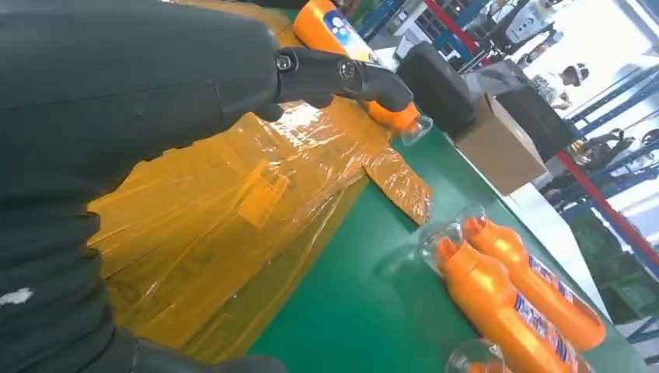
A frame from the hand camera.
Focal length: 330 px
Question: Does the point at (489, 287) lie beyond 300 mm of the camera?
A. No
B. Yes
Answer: B.

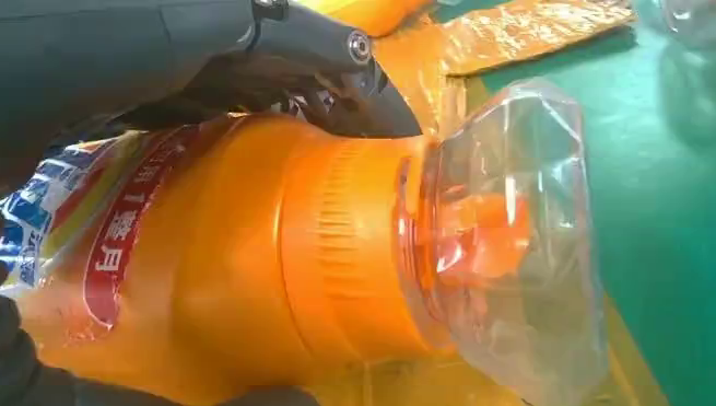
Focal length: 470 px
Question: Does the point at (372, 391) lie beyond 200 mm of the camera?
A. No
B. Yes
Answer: A.

